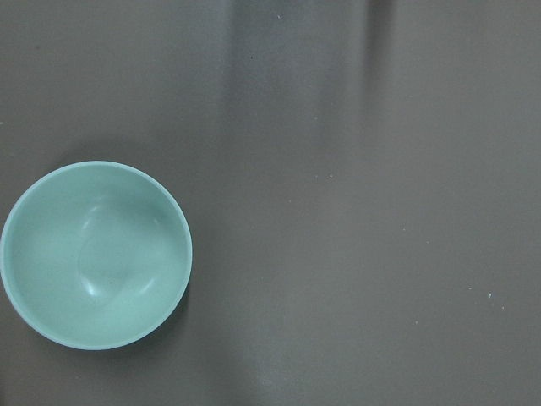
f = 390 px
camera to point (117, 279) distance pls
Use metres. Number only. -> 0.329
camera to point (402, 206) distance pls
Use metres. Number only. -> 0.353
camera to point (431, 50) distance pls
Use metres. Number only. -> 0.358
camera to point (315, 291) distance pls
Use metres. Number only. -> 0.346
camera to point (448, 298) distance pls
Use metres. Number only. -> 0.355
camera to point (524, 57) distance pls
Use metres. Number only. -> 0.364
